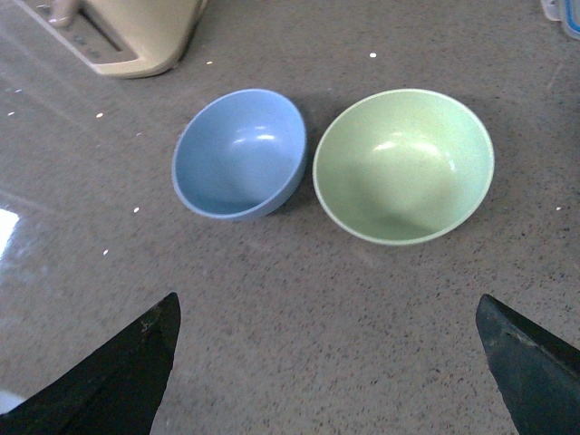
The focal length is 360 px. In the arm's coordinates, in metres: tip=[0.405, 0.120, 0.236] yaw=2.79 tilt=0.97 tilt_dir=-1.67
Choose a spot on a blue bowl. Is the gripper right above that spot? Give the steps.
Blue bowl: pixel (240, 153)
Spot straight below the gripper: (387, 349)
Gap right in the picture ~ -0.130 m
Gap up in the picture ~ 0.193 m
Picture right, in the arm's axes = (cos(yaw), sin(yaw)) = (cos(2.79), sin(2.79)) = (-0.939, 0.344)
Picture up, in the arm's axes = (-sin(yaw), cos(yaw)) = (-0.344, -0.939)
Move = gap right * picture right + gap up * picture up = -0.130 * (-0.939, 0.344) + 0.193 * (-0.344, -0.939) = (0.056, -0.226) m
Target = tip + move = (0.405, 0.120) + (0.056, -0.226) = (0.461, -0.106) m
Length of the move = sqrt(0.056**2 + (-0.226)**2) = 0.233 m
Lined up (within 0.02 m)? 0.233 >= 0.02, so no
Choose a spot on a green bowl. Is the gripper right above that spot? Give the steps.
Green bowl: pixel (403, 171)
Spot straight below the gripper: (387, 349)
Gap right in the picture ~ 0.029 m
Gap up in the picture ~ 0.151 m
Picture right, in the arm's axes = (cos(yaw), sin(yaw)) = (cos(2.79), sin(2.79)) = (-0.939, 0.344)
Picture up, in the arm's axes = (-sin(yaw), cos(yaw)) = (-0.344, -0.939)
Move = gap right * picture right + gap up * picture up = 0.029 * (-0.939, 0.344) + 0.151 * (-0.344, -0.939) = (-0.079, -0.132) m
Target = tip + move = (0.405, 0.120) + (-0.079, -0.132) = (0.326, -0.012) m
Length of the move = sqrt((-0.079)**2 + (-0.132)**2) = 0.154 m
Lined up (within 0.02 m)? 0.154 >= 0.02, so no
